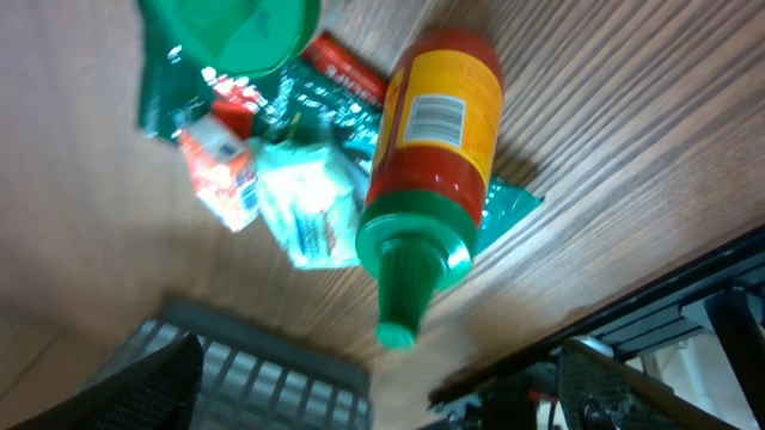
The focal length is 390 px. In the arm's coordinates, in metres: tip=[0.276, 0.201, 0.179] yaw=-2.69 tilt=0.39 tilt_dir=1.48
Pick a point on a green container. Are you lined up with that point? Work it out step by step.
Green container: pixel (243, 36)
Spot straight below the gripper: (399, 268)
Offset right in the picture ≈ -0.083 m
Offset up in the picture ≈ 0.033 m
Picture right, in the arm's axes = (cos(yaw), sin(yaw)) = (cos(-2.69), sin(-2.69)) = (-0.900, -0.436)
Picture up, in the arm's axes = (-sin(yaw), cos(yaw)) = (0.436, -0.900)
Move = offset right × picture right + offset up × picture up = -0.083 × (-0.900, -0.436) + 0.033 × (0.436, -0.900) = (0.089, 0.006) m
Target = tip + move = (0.276, 0.201) + (0.089, 0.006) = (0.365, 0.207) m
Length of the move = √(0.089² + 0.006²) = 0.089 m
Lined up (within 0.02 m)? 0.089 ≥ 0.02, so no
